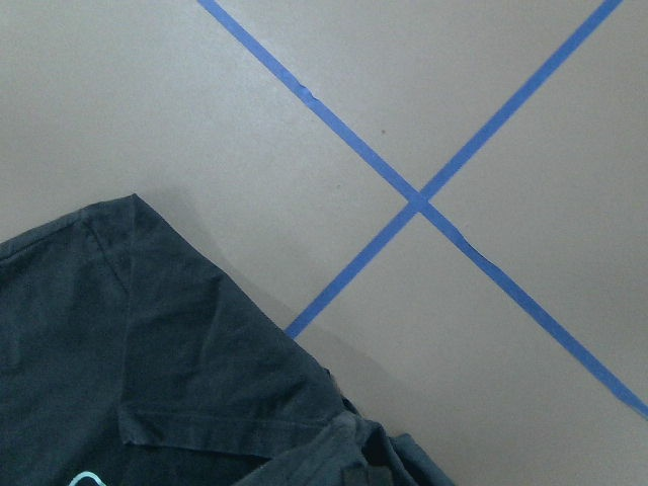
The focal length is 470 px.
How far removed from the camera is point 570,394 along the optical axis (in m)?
0.33

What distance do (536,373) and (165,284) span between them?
0.28 meters

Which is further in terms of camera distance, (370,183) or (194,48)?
(194,48)

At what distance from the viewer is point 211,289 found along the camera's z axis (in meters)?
0.35

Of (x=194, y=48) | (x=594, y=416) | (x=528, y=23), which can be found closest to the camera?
(x=594, y=416)

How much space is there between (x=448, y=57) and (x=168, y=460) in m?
0.37

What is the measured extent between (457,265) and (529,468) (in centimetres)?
14.7

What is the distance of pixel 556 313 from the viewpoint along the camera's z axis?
333mm

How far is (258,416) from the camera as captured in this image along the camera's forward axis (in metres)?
0.34

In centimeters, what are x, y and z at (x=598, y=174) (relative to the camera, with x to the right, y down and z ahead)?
(20.0, -4.9, 34.1)

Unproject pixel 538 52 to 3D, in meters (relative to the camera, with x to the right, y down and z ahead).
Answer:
(0.163, -0.145, 0.357)

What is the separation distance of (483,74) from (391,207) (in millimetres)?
125

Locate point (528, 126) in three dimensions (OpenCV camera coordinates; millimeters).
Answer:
(152, -87, 351)

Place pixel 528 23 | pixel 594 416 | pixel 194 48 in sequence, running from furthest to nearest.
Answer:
pixel 194 48
pixel 528 23
pixel 594 416

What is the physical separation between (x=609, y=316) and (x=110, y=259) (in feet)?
1.22

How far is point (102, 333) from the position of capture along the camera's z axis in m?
0.36

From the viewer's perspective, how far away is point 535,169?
347 millimetres

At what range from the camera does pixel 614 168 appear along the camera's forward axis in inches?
13.39

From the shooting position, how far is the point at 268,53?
0.38m

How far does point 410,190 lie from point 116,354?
0.844 ft

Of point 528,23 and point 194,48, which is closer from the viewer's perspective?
point 528,23

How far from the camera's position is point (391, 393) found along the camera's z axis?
0.34 m

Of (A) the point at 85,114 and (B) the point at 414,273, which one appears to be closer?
(B) the point at 414,273
